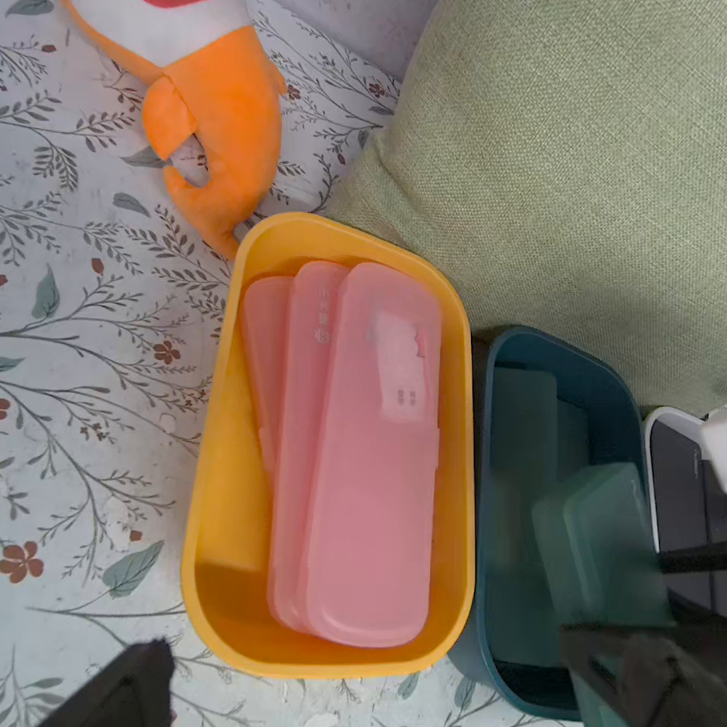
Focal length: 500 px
> Moving forward 9.5 centimeters along where it's aimed, does the hand stay short of the yellow tub at (225, 549)? Answer yes or no.
Yes
> In which direction and by how much should the end effector translate sideways to align with the yellow tub at (225, 549) (cm)? Use a full sentence.
Compared with the fingertips, the yellow tub at (225, 549) sits off to the side by 10.7 centimeters left.
